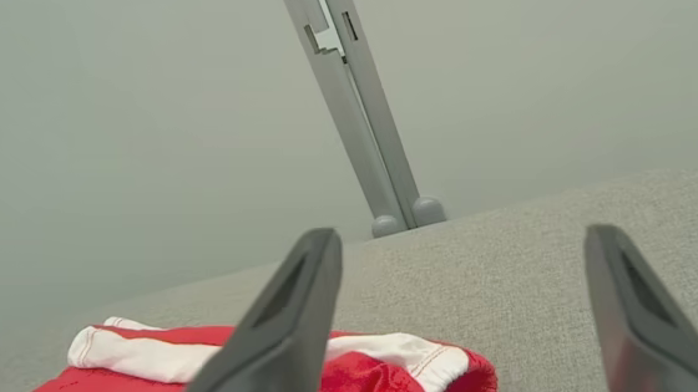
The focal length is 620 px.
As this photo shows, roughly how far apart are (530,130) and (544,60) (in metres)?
0.086

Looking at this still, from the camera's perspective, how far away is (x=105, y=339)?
0.425 meters

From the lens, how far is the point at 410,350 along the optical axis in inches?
10.34

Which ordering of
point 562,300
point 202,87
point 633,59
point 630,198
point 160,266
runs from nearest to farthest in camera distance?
point 562,300 → point 630,198 → point 633,59 → point 202,87 → point 160,266

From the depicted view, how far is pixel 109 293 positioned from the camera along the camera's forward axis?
0.891m

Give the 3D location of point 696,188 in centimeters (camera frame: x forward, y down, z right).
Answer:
(37.8, -0.5, 22.9)

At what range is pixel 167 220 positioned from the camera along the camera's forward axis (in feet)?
2.728

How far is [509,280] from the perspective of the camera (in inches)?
14.06

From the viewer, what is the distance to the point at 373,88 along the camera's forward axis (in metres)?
0.731

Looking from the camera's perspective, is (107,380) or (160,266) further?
(160,266)

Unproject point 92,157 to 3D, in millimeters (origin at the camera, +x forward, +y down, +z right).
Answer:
(804, -47, -308)

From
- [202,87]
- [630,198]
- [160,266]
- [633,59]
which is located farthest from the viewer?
[160,266]

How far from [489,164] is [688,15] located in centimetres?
28.6

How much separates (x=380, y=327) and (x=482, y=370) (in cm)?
11.4

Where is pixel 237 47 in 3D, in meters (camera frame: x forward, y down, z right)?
(0.722, -0.168, -0.122)

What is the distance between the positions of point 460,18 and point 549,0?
10.0cm

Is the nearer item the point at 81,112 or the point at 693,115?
the point at 693,115

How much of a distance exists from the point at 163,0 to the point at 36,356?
39.7cm

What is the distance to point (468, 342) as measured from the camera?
319mm

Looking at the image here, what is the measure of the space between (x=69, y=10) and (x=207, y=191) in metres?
0.252

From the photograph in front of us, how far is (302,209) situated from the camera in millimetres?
801

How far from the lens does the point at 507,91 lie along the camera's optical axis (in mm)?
710

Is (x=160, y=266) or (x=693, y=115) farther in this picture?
(x=160, y=266)
